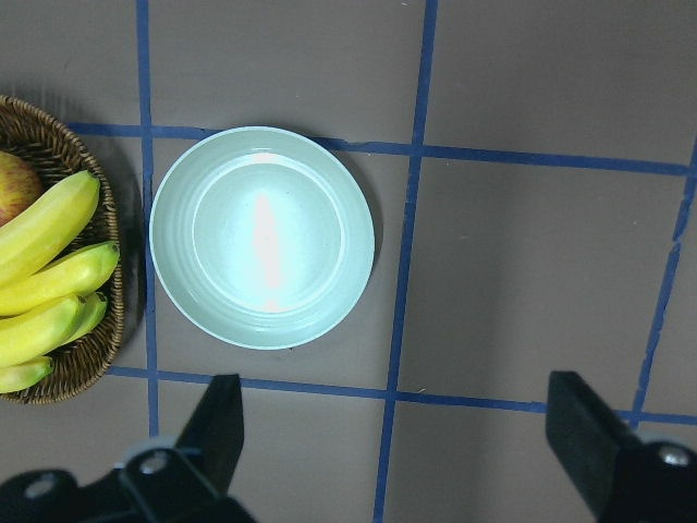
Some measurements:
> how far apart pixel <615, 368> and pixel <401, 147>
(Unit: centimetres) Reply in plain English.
From pixel <615, 368> to pixel <401, 147> it is 29.2 cm.
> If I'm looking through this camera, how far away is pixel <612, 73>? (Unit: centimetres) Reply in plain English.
From the lens, pixel <612, 73> is about 41.9 cm away.
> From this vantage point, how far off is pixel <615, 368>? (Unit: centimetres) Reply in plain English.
The distance from the camera to pixel <615, 368> is 48.4 cm.
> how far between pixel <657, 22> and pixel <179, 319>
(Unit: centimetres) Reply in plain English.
The distance from pixel <657, 22> to pixel <179, 319> is 48.8 cm.
